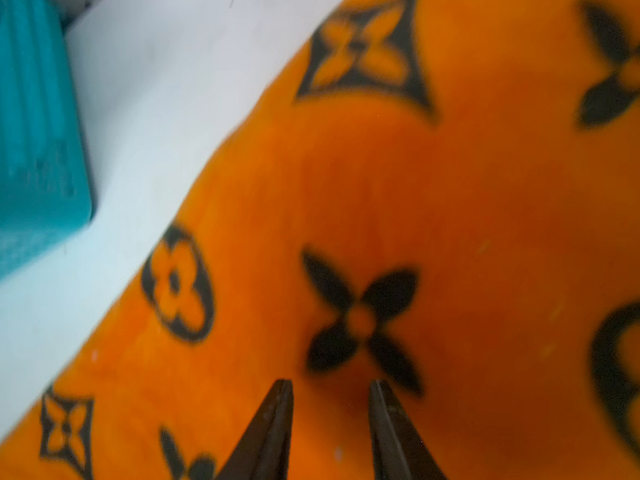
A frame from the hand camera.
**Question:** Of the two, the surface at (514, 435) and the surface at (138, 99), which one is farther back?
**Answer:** surface at (138, 99)

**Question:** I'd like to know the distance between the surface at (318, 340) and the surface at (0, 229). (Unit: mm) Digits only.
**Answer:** 192

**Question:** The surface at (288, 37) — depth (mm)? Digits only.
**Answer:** 161

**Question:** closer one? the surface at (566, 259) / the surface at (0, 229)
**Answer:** surface at (566, 259)

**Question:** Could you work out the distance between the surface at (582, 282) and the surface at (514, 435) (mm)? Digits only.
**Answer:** 54

